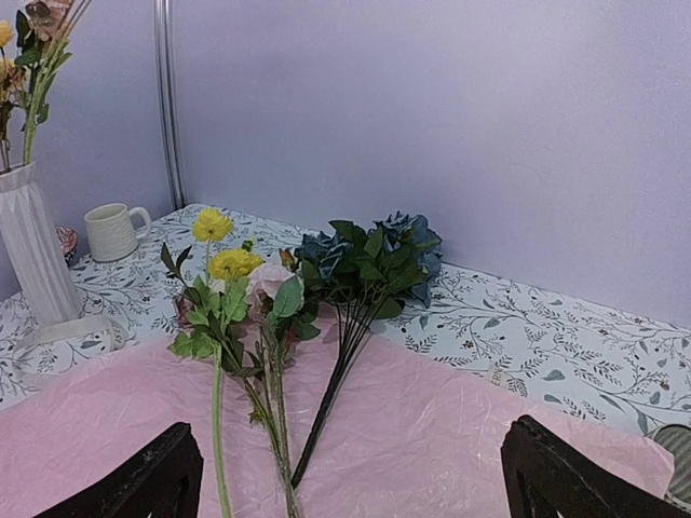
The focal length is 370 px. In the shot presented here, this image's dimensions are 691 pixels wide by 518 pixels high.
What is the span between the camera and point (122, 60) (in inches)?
24.51

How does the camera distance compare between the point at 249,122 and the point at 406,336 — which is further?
the point at 249,122

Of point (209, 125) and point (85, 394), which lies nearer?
point (85, 394)

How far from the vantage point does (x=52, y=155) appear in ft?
1.811

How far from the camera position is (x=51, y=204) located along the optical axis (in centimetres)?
57.7

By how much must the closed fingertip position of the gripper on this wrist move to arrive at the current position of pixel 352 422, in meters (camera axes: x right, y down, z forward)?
(0.004, 0.107, 0.237)

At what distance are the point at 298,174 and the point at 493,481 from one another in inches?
23.31

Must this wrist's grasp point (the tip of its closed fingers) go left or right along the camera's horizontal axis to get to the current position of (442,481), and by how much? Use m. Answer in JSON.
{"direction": "right", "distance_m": 0.079}

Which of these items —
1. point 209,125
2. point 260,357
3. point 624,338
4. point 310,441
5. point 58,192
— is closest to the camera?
point 310,441

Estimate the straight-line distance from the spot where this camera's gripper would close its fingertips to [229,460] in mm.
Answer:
255

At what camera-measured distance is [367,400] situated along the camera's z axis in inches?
13.88

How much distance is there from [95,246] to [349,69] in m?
0.558

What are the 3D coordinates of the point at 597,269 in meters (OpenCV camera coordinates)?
(0.389, 0.019, 0.479)

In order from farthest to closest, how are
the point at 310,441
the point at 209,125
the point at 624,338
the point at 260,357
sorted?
1. the point at 209,125
2. the point at 624,338
3. the point at 260,357
4. the point at 310,441

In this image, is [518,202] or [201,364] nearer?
[201,364]

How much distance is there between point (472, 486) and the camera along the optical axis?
0.263m

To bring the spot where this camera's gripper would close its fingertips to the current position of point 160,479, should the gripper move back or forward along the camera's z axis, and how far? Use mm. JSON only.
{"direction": "back", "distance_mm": 22}

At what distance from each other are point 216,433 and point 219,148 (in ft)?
2.069

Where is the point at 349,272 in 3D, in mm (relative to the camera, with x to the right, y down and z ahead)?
(3, 20, 462)

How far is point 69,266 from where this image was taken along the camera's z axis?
582mm

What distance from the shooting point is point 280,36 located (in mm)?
571

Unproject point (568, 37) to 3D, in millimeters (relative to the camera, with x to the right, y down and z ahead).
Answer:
(296, -294, 368)

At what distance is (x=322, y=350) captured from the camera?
1.399 ft

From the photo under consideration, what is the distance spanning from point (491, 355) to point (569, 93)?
36.5 cm

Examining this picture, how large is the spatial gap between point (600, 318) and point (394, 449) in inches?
15.48

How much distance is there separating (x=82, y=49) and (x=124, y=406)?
0.687 meters

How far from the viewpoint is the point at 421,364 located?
1.266 ft
